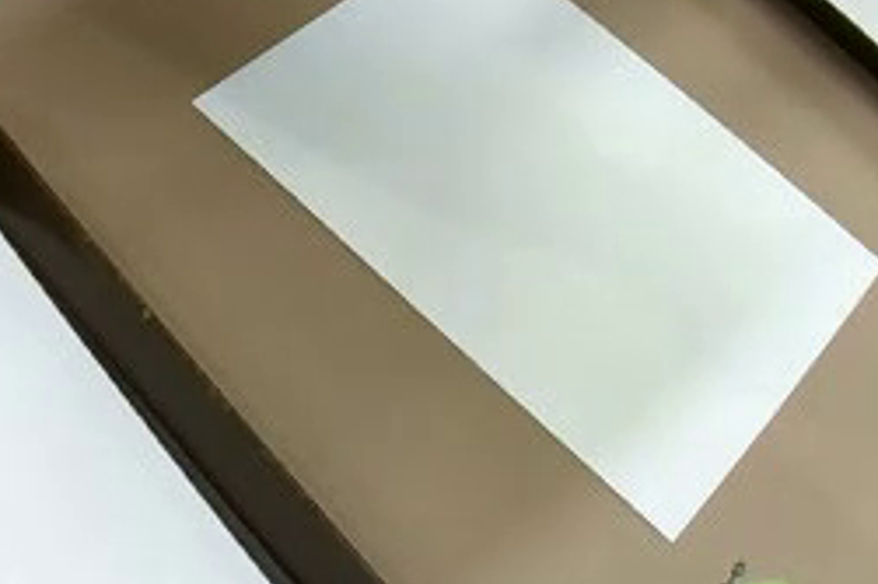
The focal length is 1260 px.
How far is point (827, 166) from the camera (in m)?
0.644
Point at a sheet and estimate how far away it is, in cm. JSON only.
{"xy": [515, 169], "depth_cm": 60.3}
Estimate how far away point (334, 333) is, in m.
0.539
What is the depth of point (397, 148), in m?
0.598
